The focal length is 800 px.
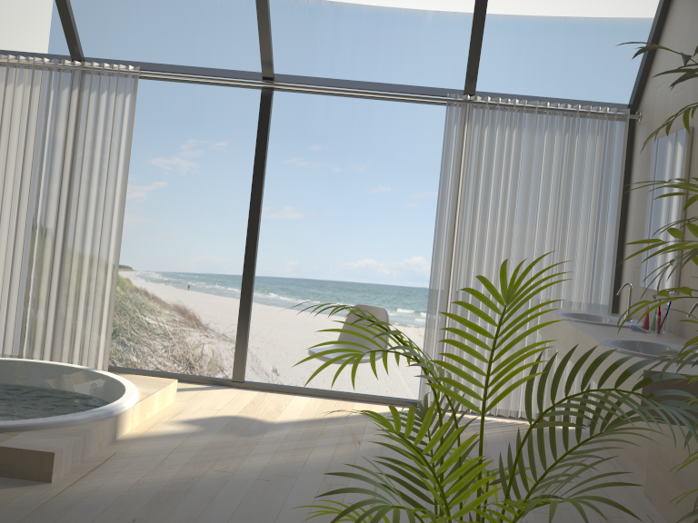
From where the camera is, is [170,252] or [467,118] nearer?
[467,118]

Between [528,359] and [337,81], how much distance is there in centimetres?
226

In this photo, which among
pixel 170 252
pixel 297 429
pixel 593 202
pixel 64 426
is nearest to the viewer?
pixel 64 426

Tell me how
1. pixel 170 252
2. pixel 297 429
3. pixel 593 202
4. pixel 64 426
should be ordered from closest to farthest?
1. pixel 64 426
2. pixel 297 429
3. pixel 593 202
4. pixel 170 252

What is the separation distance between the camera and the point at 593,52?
1476cm

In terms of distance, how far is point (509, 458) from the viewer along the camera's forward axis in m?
1.77

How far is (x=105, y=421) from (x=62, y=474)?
18.0 inches

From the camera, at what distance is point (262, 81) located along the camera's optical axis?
215 inches

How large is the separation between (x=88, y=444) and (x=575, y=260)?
10.2ft

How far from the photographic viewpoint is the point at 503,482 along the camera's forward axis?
5.77ft

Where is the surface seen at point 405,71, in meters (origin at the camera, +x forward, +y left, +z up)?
(15.55, -1.11, 3.73)

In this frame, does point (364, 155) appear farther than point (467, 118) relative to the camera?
Yes

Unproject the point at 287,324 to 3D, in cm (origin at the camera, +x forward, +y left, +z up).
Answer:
(1581, 119, -122)

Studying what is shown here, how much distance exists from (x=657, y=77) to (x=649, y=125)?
0.98ft

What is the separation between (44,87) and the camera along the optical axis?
551 centimetres

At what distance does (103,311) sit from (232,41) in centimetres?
1086

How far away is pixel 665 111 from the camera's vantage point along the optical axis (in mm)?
4563

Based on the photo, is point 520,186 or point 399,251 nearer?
point 520,186

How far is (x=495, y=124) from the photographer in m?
5.19

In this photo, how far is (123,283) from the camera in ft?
49.2

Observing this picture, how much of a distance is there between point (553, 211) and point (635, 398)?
8.35 ft

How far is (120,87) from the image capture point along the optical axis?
544 centimetres

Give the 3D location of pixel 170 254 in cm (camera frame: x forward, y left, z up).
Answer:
(1529, 336, 14)
